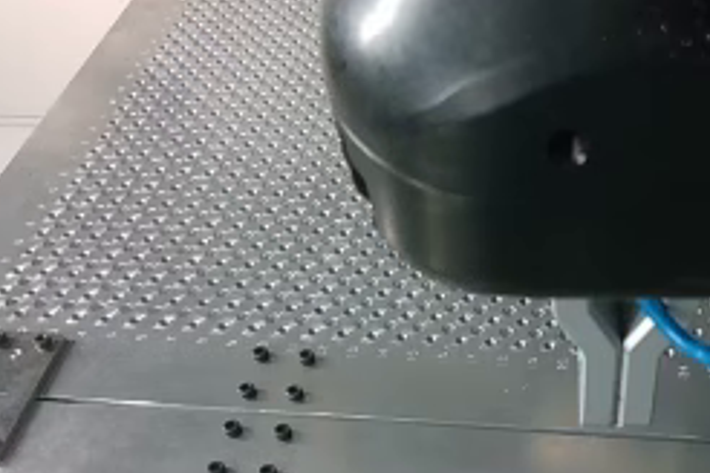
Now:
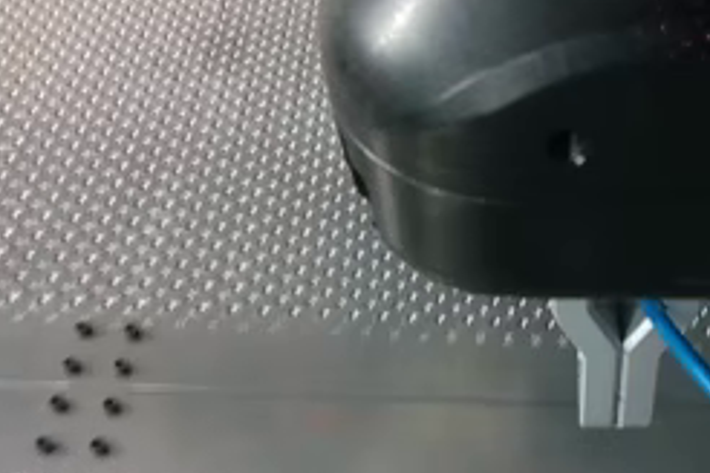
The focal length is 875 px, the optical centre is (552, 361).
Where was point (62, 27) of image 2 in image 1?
[255, 61]
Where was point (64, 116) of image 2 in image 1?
[255, 146]
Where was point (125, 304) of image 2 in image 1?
[301, 330]
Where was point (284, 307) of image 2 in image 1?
[452, 335]
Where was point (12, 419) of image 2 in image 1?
[192, 443]
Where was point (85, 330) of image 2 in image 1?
[262, 355]
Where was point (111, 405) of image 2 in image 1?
[282, 431]
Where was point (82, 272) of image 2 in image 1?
[263, 298]
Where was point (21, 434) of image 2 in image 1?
[198, 458]
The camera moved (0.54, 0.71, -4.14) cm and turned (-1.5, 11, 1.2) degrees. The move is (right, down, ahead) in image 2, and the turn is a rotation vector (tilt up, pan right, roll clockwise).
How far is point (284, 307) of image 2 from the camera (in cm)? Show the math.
Same point in image 1: (452, 335)
Lens distortion: small
Without the rotation = (452, 335) rotated by (1.5, -11, -1.2) degrees = (275, 314)
Disparity in x = 275 − 284 = -9 px, too small to triangulate
Depth ≈ 60.9 cm
